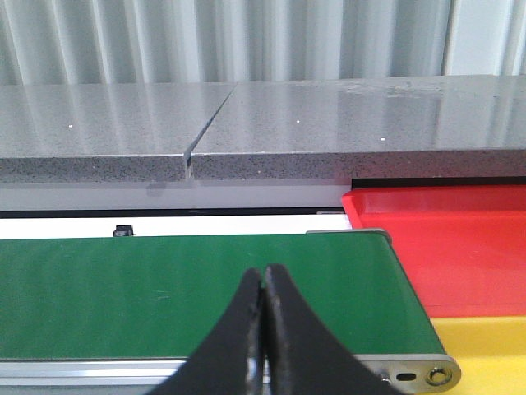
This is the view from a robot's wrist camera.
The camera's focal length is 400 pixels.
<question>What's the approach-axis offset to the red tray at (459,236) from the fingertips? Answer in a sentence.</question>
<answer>Only counting the approach direction, the red tray at (459,236) is forward of the fingertip plane by 32.9 cm.</answer>
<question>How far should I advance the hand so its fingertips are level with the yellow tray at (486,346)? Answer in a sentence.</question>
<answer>The along-axis distance from the fingertips to the yellow tray at (486,346) works out to 15.1 cm.</answer>
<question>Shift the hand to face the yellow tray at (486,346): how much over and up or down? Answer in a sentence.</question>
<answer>Centering the claw on the yellow tray at (486,346) means moving it 17.3 cm right and 15.3 cm down.</answer>
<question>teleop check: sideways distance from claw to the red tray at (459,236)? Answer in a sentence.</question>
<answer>I need to move sideways to line up with the red tray at (459,236), and the move is 23.4 cm right.</answer>
